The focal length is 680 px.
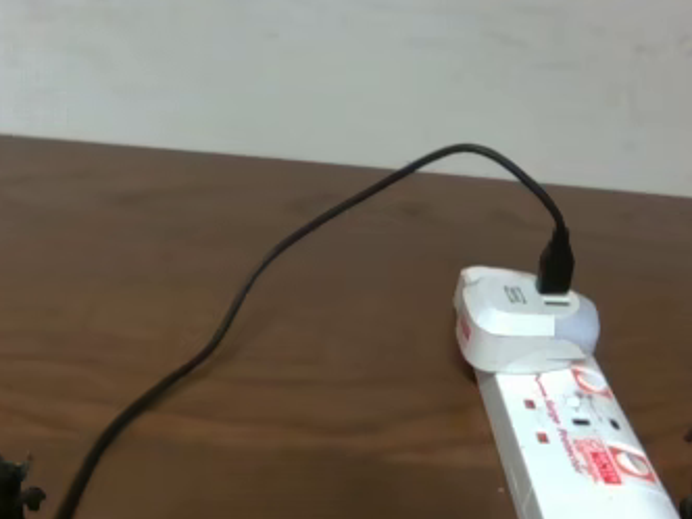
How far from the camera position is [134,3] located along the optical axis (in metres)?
0.544

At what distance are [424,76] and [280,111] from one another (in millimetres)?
128

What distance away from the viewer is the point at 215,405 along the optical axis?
338 millimetres

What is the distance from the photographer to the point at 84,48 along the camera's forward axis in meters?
0.560

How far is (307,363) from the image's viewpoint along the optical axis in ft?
1.217

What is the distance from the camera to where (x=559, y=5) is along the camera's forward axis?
1.840ft

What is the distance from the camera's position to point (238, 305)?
1.323ft

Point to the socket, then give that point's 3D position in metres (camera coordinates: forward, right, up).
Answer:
(574,445), at (0.301, 0.102, -0.083)

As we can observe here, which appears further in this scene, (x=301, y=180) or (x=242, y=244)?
(x=301, y=180)

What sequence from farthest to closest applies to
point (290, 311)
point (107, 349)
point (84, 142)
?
point (84, 142), point (290, 311), point (107, 349)

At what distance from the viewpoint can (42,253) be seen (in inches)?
17.42

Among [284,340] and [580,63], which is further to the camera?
[580,63]

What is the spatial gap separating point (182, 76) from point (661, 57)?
41.2 centimetres

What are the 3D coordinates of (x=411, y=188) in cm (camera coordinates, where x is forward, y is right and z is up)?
(57.5, 5.6, 6.0)

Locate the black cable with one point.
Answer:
[249, 284]

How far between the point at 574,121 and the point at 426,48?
0.153 m

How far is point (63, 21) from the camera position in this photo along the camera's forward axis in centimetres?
54.8

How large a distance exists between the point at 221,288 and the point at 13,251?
0.472ft

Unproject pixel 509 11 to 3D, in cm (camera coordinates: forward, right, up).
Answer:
(56.1, 13.5, 20.5)
